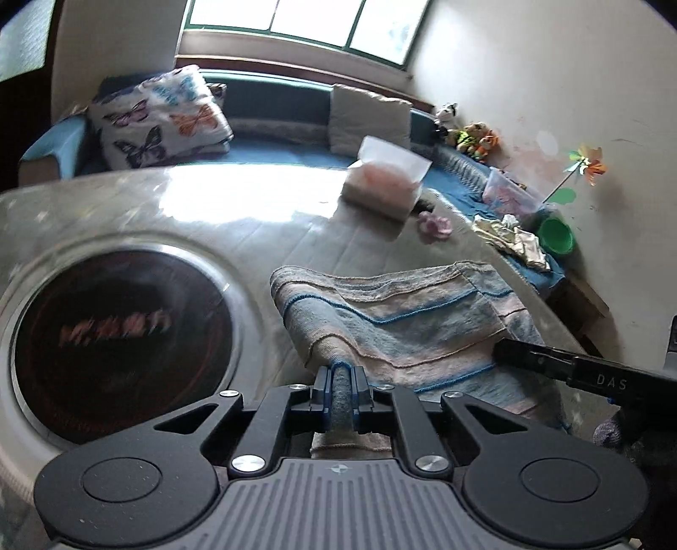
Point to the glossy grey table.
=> (237,220)
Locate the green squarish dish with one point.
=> There isn't a green squarish dish in this view.
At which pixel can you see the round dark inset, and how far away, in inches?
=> (123,347), 8.7 inches
